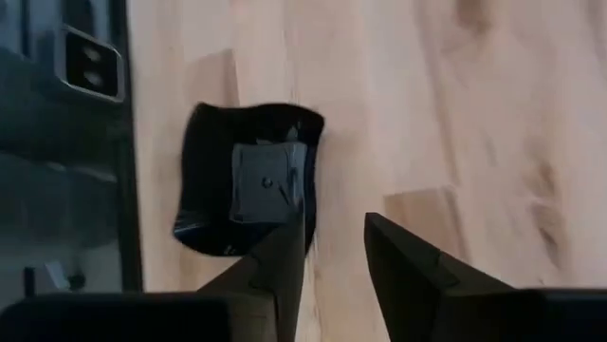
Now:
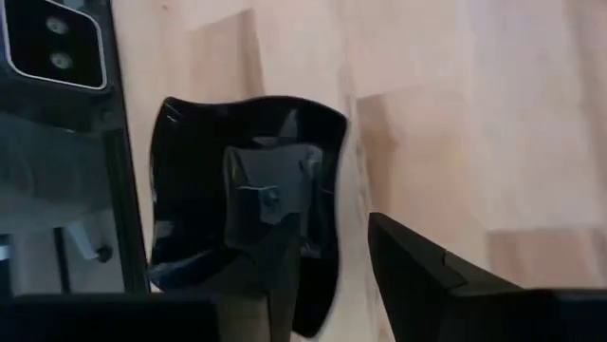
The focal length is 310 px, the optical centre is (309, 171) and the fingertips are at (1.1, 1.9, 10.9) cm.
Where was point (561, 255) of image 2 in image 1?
[428, 209]
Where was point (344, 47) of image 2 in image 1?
[293, 74]
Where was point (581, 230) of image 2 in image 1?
[439, 190]
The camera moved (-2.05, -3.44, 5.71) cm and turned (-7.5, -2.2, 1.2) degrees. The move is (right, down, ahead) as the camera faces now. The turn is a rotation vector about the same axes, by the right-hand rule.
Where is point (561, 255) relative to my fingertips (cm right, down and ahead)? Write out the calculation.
Match in image 1: (428, 209)
Lens distortion: small
Corrected for the turn = (428, 209) rotated by (7.5, 2.2, -1.2) degrees = (441, 166)
Disparity in x = 441 − 561 = -120 px
Pixels from centre = 441 − 309 = 132 px
Depth = (focal length × move right − pixels from centre × move ahead) ÷ disparity = (310 × (-2.05) − 132 × 5.71) ÷ (-120) = (-635.5 − 753.72) ÷ (-120) = -1389.22 ÷ (-120) = 11.6 cm
Right of the camera ≈ 9.6 cm
Down from the camera ≈ 3.2 cm
Offset = (right, down, depth) − fingertips = (9.6, 3.2, 11.6) − (1.1, 1.9, 10.9) = (8.5, 1.3, 0.7) cm
Is that point where the fingertips would close? no
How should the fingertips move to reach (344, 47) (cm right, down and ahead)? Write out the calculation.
Match in image 1: (293, 74)
Lens distortion: small
Corrected for the turn = (293, 74) rotated by (7.5, 2.2, -1.2) degrees = (302, 28)
Disparity in x = 302 − 344 = -42 px
Pixels from centre = 302 − 309 = -7 px
Depth = (focal length × move right − pixels from centre × move ahead) ÷ disparity = (310 × (-2.05) − (-7) × 5.71) ÷ (-42) = (-635.5 − (-39.97)) ÷ (-42) = -595.53 ÷ (-42) = 14.2 cm
Right of the camera = (x − centre x) × depth ÷ focal length = (344 − 309) × 14.2 ÷ 310 = 1.6 cm
Down from the camera = (y − centre y) × depth ÷ focal length = (47 − 171) × 14.2 ÷ 310 = -5.7 cm
Offset = (right, down, depth) − fingertips = (1.6, -5.7, 14.2) − (1.1, 1.9, 10.9) = (0.5, -7.6, 3.3) cm
Is that point where the fingertips would close? no
